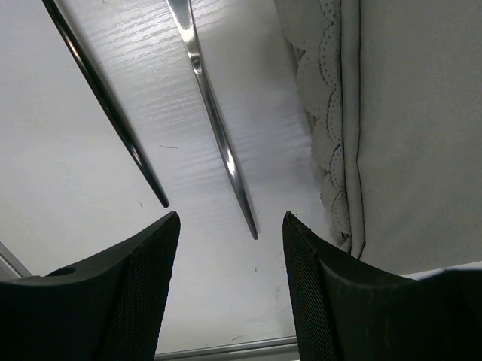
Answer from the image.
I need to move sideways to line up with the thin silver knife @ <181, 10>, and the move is 3 cm to the left.
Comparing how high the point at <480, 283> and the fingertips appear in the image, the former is lower.
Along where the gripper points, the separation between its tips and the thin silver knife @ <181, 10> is 9 cm.
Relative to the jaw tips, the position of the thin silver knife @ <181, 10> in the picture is higher.
